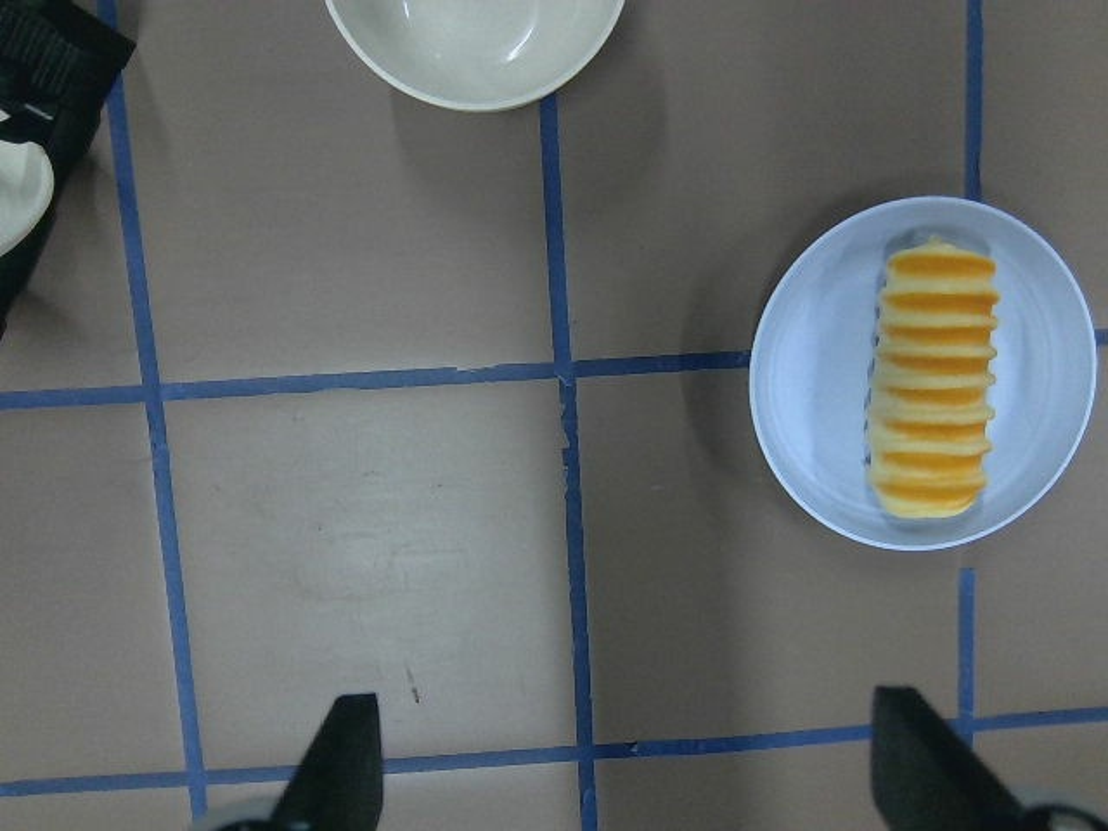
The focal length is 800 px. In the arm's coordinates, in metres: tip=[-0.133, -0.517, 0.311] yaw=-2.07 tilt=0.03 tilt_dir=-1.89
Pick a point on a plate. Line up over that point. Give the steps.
Plate: pixel (814, 341)
Going straight down, the gripper lands at: (566, 460)
Offset right in the picture ≈ 0.147 m
Offset up in the picture ≈ 0.070 m
Picture right, in the arm's axes = (cos(yaw), sin(yaw)) = (cos(-2.07), sin(-2.07)) = (-0.479, -0.878)
Picture up, in the arm's axes = (-sin(yaw), cos(yaw)) = (0.878, -0.479)
Move = offset right × picture right + offset up × picture up = 0.147 × (-0.479, -0.878) + 0.070 × (0.878, -0.479) = (-0.009, -0.163) m
New position = tip + move = (-0.133, -0.517) + (-0.009, -0.163) = (-0.142, -0.680) m
Distance to move = √((-0.009)² + (-0.163)²) = 0.163 m
Lined up before moving (within 0.02 m)? 0.163 ≥ 0.02, so no
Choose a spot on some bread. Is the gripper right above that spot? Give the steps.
Bread: pixel (928, 411)
Going straight down, the gripper lands at: (566, 460)
Offset right in the picture ≈ 0.203 m
Offset up in the picture ≈ 0.030 m
Picture right, in the arm's axes = (cos(yaw), sin(yaw)) = (cos(-2.07), sin(-2.07)) = (-0.479, -0.878)
Picture up, in the arm's axes = (-sin(yaw), cos(yaw)) = (0.878, -0.479)
Move = offset right × picture right + offset up × picture up = 0.203 × (-0.479, -0.878) + 0.030 × (0.878, -0.479) = (-0.071, -0.193) m
New position = tip + move = (-0.133, -0.517) + (-0.071, -0.193) = (-0.204, -0.710) m
Distance to move = √((-0.071)² + (-0.193)²) = 0.206 m
Lined up (within 0.02 m)? 0.206 ≥ 0.02, so no
